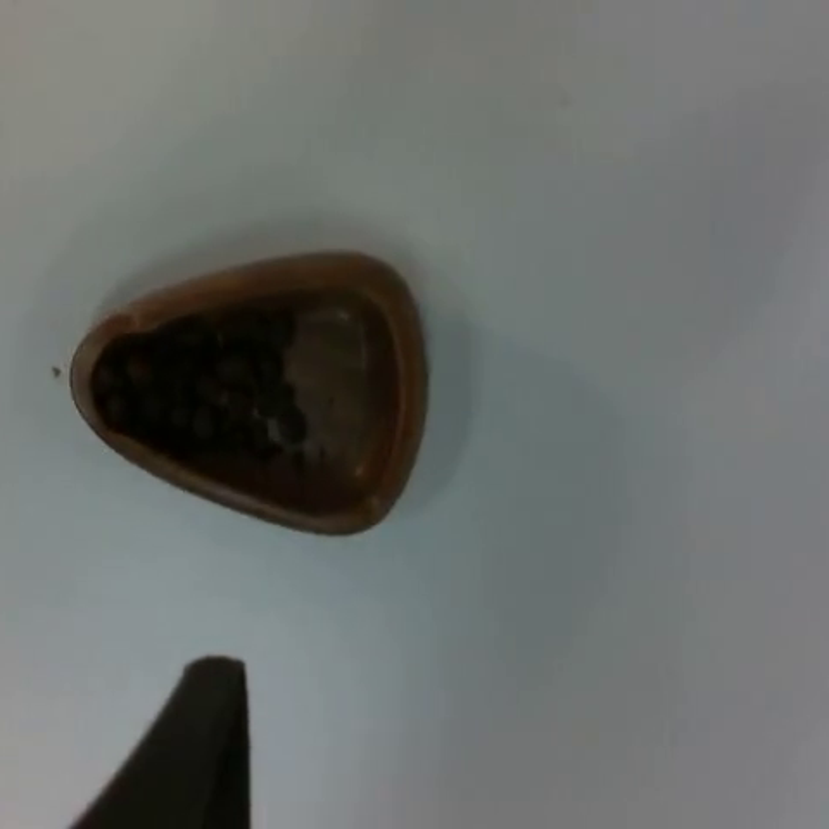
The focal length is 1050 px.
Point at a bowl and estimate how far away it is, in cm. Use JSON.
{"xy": [354, 358], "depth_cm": 29.3}
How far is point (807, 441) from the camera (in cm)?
30.6
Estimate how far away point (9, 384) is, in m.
0.298
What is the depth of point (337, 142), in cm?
29.1
